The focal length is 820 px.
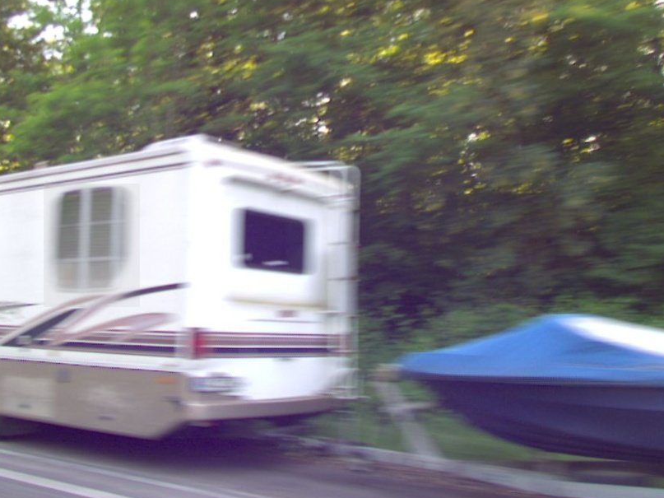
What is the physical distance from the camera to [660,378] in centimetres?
540

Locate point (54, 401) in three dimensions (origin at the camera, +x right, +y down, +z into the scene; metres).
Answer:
(-2.94, 1.56, 8.34)

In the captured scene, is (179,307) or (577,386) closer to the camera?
(577,386)

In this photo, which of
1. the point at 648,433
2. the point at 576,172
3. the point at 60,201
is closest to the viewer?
the point at 648,433

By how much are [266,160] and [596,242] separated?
378 inches

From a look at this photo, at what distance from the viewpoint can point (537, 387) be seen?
604cm

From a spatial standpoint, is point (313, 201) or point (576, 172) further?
point (576, 172)

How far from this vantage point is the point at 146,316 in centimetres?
765

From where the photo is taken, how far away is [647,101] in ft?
53.6

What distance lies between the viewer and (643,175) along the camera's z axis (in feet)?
51.6

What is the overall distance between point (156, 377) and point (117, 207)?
1.73 meters

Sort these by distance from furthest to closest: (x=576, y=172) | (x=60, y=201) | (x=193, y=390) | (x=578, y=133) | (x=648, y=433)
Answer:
(x=578, y=133) → (x=576, y=172) → (x=60, y=201) → (x=193, y=390) → (x=648, y=433)

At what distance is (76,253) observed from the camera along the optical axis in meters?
8.46

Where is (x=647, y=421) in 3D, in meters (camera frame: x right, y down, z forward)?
(2.00, 1.09, 5.55)

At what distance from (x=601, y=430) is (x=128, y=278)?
14.5 ft

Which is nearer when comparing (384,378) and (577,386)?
(577,386)

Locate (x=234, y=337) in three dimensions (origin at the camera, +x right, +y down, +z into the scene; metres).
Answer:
(-0.93, 0.81, 7.63)

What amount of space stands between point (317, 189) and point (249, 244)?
1.15 meters

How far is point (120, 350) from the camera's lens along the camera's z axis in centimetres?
783

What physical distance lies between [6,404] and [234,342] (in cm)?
310

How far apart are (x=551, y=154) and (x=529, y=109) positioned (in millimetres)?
863

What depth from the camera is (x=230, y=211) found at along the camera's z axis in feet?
25.9

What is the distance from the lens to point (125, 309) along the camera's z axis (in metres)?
7.85
